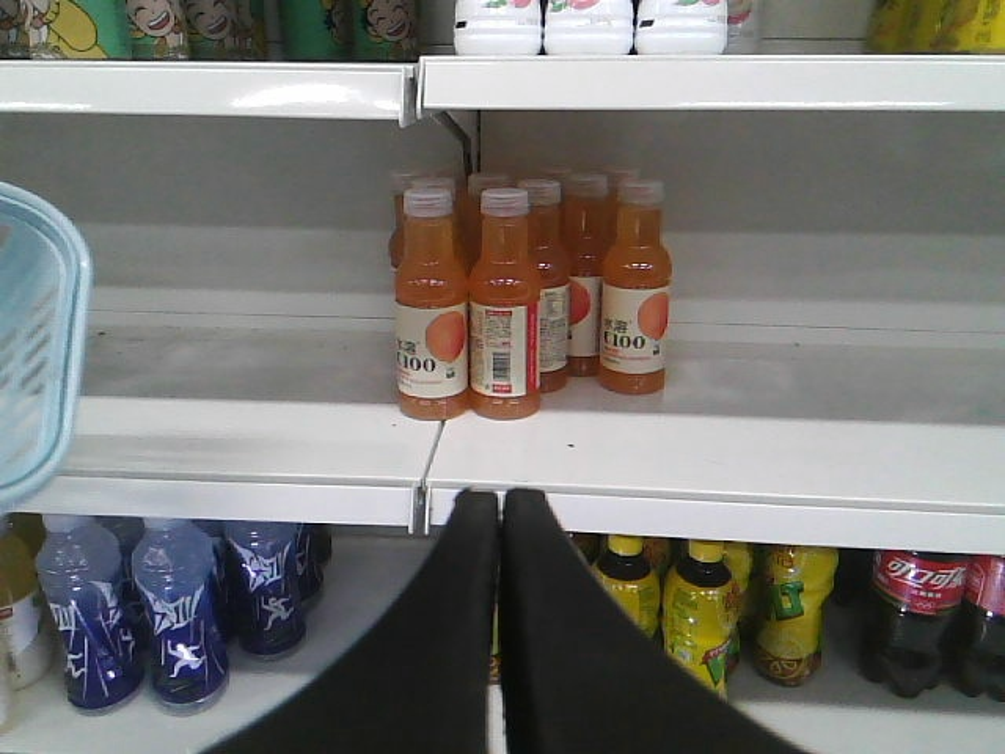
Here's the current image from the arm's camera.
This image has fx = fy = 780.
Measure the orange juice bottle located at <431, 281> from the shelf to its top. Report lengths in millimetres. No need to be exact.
189 mm
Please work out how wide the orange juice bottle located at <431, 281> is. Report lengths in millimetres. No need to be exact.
57 mm
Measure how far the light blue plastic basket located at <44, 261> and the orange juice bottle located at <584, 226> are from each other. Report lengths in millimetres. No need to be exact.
465 mm
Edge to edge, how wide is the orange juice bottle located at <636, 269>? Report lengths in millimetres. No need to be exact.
58 mm
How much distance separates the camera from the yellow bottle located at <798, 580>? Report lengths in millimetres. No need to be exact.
741 mm
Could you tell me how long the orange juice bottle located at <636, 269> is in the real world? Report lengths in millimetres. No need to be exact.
195 mm
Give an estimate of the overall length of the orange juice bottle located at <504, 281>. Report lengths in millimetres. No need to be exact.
197 mm
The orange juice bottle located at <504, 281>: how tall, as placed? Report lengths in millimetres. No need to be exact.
189 mm
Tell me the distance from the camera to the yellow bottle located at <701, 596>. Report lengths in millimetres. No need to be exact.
673 mm
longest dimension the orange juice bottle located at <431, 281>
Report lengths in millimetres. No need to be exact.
197 mm
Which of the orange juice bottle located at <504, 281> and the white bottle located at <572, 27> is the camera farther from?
The orange juice bottle
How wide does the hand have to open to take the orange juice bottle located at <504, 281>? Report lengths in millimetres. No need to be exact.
56 mm
